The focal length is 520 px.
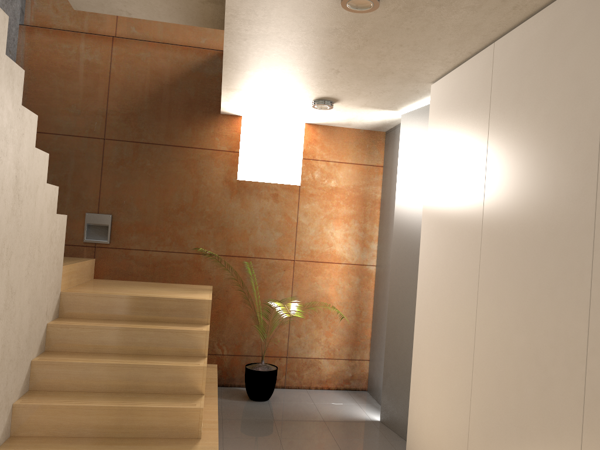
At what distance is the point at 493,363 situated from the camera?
2.46 m

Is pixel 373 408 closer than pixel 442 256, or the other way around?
pixel 442 256

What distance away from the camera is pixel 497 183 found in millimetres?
2551

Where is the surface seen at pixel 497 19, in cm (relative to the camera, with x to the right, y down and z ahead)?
(93, -97, 246)

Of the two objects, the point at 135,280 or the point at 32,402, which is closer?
the point at 32,402

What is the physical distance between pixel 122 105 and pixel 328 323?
277 centimetres

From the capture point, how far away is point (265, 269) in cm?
488

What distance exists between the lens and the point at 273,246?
4900 millimetres

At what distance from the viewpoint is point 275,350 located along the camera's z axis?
489 centimetres

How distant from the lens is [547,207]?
2.15m

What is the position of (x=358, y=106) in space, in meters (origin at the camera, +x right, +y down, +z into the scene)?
(0.47, -0.96, 4.23)

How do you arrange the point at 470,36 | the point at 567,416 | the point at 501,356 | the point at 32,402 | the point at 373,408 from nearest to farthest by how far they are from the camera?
the point at 567,416
the point at 501,356
the point at 470,36
the point at 32,402
the point at 373,408

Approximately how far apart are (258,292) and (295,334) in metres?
0.54

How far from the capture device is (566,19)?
2.12 m

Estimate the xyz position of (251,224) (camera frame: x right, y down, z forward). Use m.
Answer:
(-0.45, 0.00, 4.87)

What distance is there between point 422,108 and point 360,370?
2.55 metres

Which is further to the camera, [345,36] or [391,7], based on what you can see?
[345,36]

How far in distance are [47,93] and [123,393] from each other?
2839 millimetres

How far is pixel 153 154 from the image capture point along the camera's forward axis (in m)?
4.73

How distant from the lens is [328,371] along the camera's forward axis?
4.97 metres

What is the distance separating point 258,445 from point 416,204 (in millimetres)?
2063

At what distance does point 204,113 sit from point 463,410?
11.1 ft

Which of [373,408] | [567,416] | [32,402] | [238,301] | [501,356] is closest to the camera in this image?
[567,416]
